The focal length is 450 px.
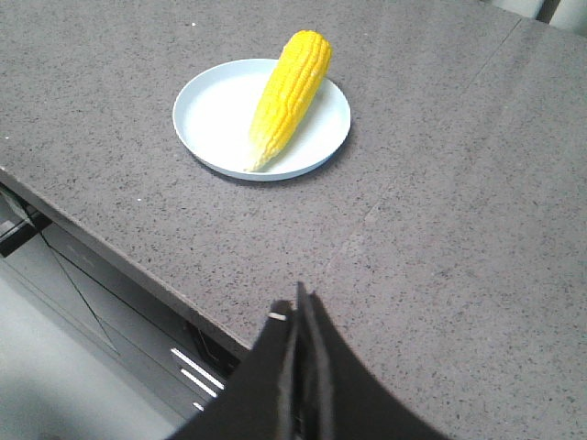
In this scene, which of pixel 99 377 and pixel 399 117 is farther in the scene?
pixel 99 377

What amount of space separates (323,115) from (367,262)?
187mm

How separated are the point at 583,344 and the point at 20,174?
50.0cm

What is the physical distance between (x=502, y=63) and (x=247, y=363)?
61.3 cm

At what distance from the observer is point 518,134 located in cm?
50.0

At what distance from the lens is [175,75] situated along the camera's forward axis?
53.3cm

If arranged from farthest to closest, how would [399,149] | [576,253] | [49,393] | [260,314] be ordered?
[49,393] → [399,149] → [576,253] → [260,314]

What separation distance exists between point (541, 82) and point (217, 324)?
1.615ft

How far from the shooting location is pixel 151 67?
1.770 feet

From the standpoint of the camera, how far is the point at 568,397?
322 millimetres

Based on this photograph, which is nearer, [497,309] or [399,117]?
[497,309]

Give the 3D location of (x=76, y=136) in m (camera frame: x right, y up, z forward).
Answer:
(-0.217, 0.074, 0.460)

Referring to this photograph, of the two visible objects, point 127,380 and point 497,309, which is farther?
point 127,380

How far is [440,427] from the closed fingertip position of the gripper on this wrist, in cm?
24.1

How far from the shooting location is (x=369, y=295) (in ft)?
1.195

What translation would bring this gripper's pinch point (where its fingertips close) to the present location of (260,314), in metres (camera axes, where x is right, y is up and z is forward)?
(-0.027, -0.050, 0.232)

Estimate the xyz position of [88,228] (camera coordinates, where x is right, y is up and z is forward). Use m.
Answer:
(-0.173, -0.017, 0.390)

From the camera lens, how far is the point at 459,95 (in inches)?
21.15

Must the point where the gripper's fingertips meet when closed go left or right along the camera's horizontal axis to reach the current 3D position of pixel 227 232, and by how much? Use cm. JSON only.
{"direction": "left", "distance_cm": 5.8}

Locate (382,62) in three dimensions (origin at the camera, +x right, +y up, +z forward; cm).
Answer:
(11.5, 18.5, 57.2)

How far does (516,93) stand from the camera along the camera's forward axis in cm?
54.6

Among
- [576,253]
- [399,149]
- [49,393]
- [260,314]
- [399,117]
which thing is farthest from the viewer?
[49,393]

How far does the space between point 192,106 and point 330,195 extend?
182mm

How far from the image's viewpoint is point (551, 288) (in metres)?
0.378

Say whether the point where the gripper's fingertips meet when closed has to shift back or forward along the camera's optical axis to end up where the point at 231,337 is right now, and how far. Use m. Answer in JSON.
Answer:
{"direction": "forward", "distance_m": 0.224}

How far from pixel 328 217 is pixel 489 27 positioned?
0.426 meters

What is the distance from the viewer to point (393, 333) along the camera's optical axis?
0.346 meters
